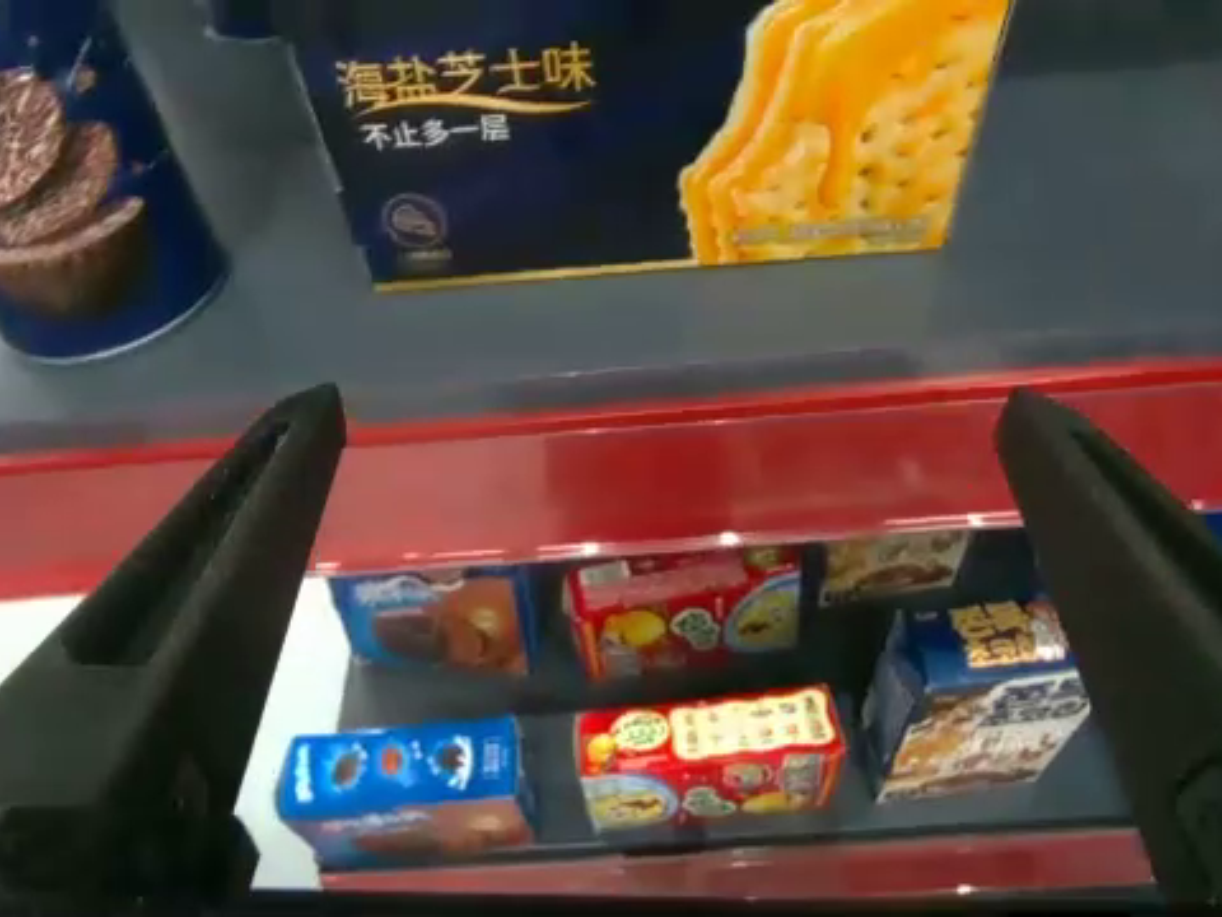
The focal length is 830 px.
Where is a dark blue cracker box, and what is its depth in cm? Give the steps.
Location: (400, 793)
Endpoints: (278, 807), (523, 781)
Apparent span = sqrt((523 - 278)^2 + (807 - 781)^2) = 246 px
Physical span: about 13.0 cm
Depth = focal length * physical span / apparent span = 830 * 13.0 / 246 = 43.9 cm
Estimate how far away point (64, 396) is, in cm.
21.1
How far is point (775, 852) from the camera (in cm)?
48.1
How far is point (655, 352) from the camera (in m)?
0.207
